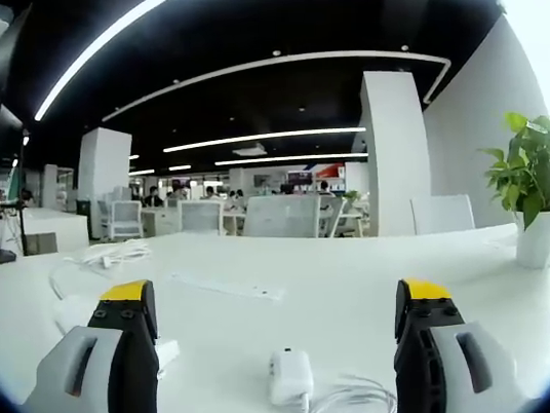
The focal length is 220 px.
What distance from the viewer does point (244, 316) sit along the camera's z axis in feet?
0.988

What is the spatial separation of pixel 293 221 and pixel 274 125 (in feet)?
12.148

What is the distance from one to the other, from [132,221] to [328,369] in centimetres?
319.6

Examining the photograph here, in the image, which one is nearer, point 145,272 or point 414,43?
point 145,272

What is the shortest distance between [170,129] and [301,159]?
3097 millimetres

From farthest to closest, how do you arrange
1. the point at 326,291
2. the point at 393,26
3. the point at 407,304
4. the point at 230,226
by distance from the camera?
1. the point at 230,226
2. the point at 393,26
3. the point at 326,291
4. the point at 407,304

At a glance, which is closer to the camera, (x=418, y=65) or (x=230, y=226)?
(x=418, y=65)

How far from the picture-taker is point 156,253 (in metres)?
0.643

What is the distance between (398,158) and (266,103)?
239.5 centimetres

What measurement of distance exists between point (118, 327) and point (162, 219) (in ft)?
10.528

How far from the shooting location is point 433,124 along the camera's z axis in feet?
8.717

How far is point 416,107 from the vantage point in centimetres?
225.5

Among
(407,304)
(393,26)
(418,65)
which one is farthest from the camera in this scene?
(418,65)

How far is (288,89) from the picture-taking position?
306.4 cm

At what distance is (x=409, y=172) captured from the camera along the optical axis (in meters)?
2.279

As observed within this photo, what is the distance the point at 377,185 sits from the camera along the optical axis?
245.0 cm

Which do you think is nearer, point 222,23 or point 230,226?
point 222,23

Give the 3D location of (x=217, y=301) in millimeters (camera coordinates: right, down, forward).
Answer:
(-102, 170, 350)

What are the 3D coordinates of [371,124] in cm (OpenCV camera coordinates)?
(124.7, -102.8, 244.1)

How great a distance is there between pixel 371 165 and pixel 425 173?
741 millimetres

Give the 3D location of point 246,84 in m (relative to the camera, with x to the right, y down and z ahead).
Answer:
(-0.436, -1.850, 2.925)

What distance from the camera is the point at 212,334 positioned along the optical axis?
24.7cm

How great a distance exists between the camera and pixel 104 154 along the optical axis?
3505mm
